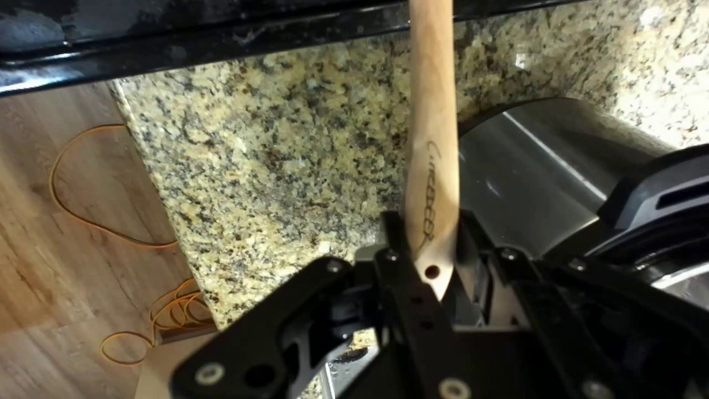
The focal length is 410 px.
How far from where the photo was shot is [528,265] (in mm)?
123

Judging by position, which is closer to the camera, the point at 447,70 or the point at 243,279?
the point at 447,70

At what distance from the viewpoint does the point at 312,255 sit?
42.2cm

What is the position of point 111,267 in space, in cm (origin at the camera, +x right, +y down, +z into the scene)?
(-83.0, 22.8, 137.4)

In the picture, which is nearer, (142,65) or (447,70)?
(447,70)

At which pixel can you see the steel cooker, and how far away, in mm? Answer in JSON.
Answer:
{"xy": [532, 172], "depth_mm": 270}

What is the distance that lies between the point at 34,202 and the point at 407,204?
1420mm

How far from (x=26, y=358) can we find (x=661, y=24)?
2028 mm

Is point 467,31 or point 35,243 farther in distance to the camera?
point 35,243

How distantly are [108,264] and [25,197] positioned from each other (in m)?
0.317

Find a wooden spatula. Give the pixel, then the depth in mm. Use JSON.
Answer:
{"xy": [433, 116], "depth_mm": 162}

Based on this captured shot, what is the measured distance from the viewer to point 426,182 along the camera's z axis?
16.0 cm

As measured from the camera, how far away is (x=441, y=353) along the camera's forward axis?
78 millimetres

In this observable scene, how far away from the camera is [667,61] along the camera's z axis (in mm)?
388

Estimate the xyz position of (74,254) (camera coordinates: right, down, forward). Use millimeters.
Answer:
(-916, 174, 1317)

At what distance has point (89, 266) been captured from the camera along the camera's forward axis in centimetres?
135.4

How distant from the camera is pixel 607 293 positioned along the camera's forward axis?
0.108 m

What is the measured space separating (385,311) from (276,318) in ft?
0.088

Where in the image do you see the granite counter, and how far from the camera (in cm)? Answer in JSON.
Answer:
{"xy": [266, 167], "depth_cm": 35.5}

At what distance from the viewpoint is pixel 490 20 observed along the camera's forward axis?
328 millimetres
